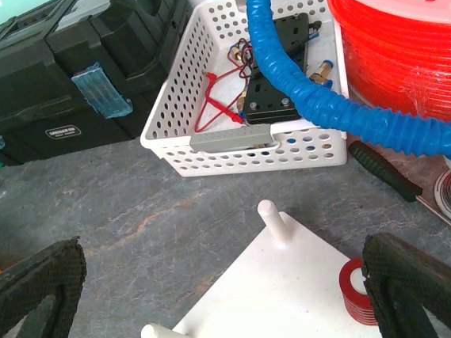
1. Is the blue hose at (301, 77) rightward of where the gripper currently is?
yes
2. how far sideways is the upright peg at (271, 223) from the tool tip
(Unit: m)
right by 0.044
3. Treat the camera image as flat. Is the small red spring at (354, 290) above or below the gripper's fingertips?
below
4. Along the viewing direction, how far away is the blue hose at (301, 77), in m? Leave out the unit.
0.256
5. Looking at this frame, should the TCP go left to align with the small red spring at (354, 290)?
no
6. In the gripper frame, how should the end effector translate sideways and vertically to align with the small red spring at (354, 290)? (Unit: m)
right by 0.083, down by 0.086
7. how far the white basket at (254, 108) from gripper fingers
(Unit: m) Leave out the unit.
0.281
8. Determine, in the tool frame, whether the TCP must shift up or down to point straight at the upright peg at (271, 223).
down
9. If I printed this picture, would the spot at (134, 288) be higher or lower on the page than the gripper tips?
lower
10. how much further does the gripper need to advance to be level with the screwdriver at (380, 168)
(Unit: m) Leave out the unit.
0.167
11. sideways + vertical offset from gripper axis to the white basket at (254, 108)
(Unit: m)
right by 0.043, down by 0.051
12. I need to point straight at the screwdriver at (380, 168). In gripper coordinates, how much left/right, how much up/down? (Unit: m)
right by 0.147, down by 0.068
